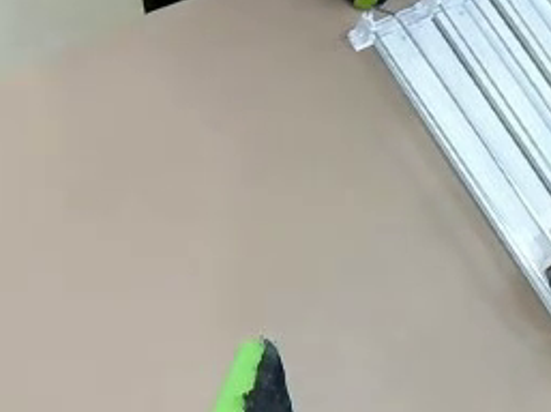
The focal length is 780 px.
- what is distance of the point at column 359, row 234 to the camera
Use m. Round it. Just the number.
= 0.65
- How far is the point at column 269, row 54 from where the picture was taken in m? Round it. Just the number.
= 0.69
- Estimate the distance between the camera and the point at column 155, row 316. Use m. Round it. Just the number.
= 0.61
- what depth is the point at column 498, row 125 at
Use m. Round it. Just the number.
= 0.70
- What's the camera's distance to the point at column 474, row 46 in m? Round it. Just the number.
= 0.72
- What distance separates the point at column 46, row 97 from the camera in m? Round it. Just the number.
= 0.65
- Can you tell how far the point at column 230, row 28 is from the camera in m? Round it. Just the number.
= 0.69
